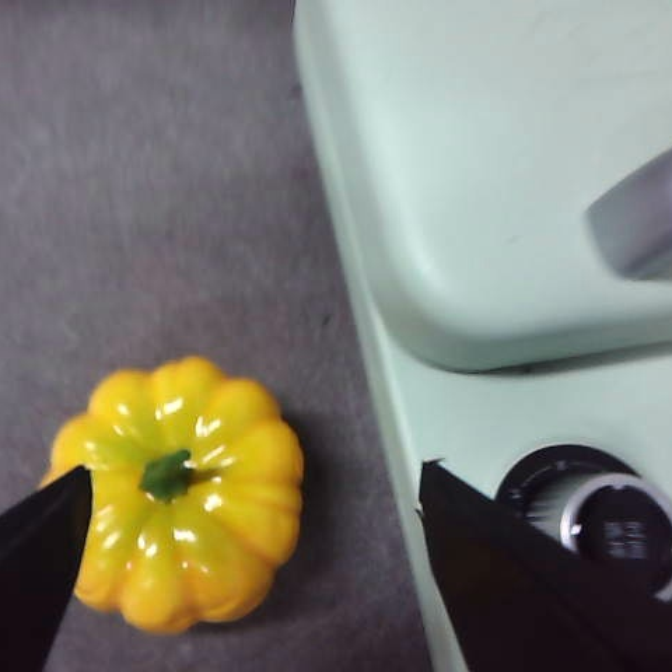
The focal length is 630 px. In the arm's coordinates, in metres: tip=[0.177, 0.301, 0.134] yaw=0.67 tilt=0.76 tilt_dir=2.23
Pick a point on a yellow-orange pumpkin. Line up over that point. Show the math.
Yellow-orange pumpkin: pixel (181, 490)
Spot straight below the gripper: (253, 517)
Gap right in the picture ≈ -0.021 m
Gap up in the picture ≈ 0.007 m
Picture right, in the arm's axes = (cos(yaw), sin(yaw)) = (cos(0.67), sin(0.67)) = (0.784, 0.621)
Picture up, in the arm's axes = (-sin(yaw), cos(yaw)) = (-0.621, 0.784)
Move = gap right × picture right + gap up × picture up = -0.021 × (0.784, 0.621) + 0.007 × (-0.621, 0.784) = (-0.021, -0.008) m
New position = tip + move = (0.177, 0.301) + (-0.021, -0.008) = (0.156, 0.293) m
Length of the move = √((-0.021)² + (-0.008)²) = 0.022 m
Lined up to begin with (within 0.02 m)? 0.022 ≥ 0.02, so no
